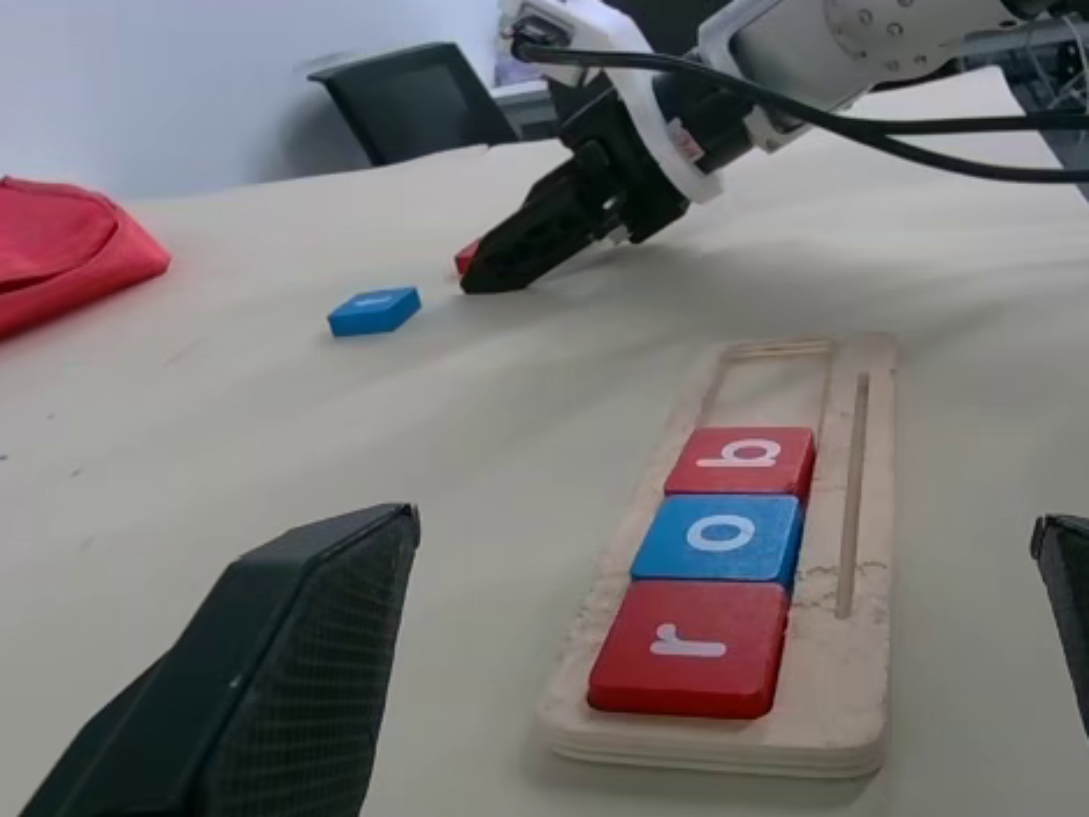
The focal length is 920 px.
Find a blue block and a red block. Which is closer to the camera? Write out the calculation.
Blue block: pixel (702, 537), depth: about 17.9 cm
Red block: pixel (693, 648), depth: about 15.2 cm
Comparison: 15.2 < 17.9
Answer: red block
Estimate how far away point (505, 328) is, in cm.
33.7
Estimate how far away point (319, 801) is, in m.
0.07
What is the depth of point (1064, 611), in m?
0.10
